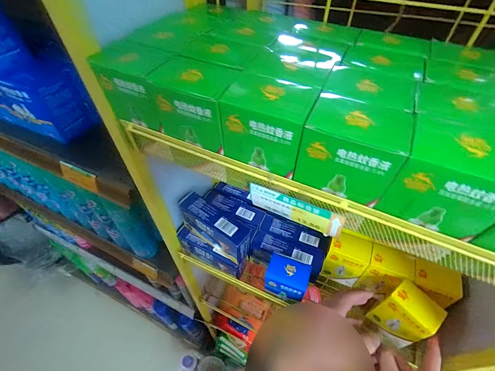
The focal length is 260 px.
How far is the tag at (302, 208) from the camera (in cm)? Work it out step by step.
Edge pixels: (249, 190), (342, 229)
Physical size ≈ 9.3 cm
Size in the image = sqrt((342 - 249)^2 + (229 - 190)^2) = 101 px
Depth = focal length * physical size / size in the image = 260 * 9.3 / 101 = 23.9 cm
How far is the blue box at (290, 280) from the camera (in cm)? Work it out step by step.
Edge pixels: (265, 270), (308, 285)
Physical size ≈ 7.5 cm
Size in the image = sqrt((308 - 265)^2 + (285 - 270)^2) = 46 px
Depth = focal length * physical size / size in the image = 260 * 7.5 / 46 = 42.4 cm
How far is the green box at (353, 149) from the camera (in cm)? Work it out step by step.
Edge pixels: (302, 132), (407, 158)
Physical size ≈ 8.1 cm
Size in the image = sqrt((407 - 302)^2 + (158 - 132)^2) = 108 px
Depth = focal length * physical size / size in the image = 260 * 8.1 / 108 = 19.5 cm
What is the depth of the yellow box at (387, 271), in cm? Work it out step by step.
Edge pixels: (370, 260), (413, 277)
Physical size ≈ 8.1 cm
Size in the image = sqrt((413 - 370)^2 + (277 - 260)^2) = 46 px
Depth = focal length * physical size / size in the image = 260 * 8.1 / 46 = 45.8 cm
